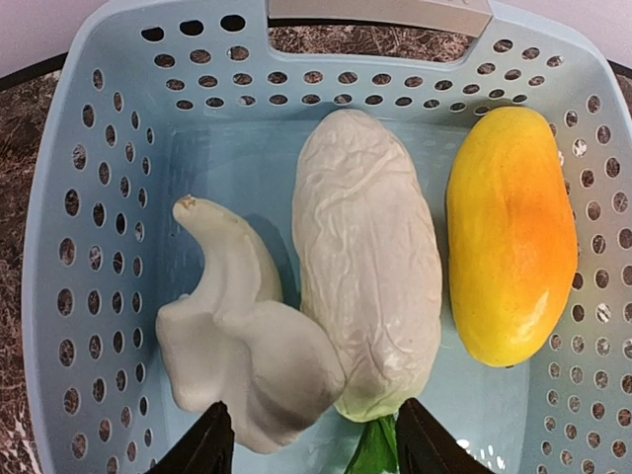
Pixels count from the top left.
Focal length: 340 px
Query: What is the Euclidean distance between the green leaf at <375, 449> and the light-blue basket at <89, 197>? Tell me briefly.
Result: Just about 5.5 inches.
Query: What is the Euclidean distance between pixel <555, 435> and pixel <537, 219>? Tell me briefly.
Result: Just about 4.5 inches.
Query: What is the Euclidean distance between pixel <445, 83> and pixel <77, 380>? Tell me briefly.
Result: Just about 7.1 inches.
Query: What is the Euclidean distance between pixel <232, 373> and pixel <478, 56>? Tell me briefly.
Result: Just about 6.2 inches.
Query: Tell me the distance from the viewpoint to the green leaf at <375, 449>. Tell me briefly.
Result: About 4.5 inches from the camera.
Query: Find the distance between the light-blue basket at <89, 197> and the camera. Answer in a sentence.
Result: It's roughly 3.7 inches from the lens.
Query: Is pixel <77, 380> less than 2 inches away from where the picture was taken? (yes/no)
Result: no
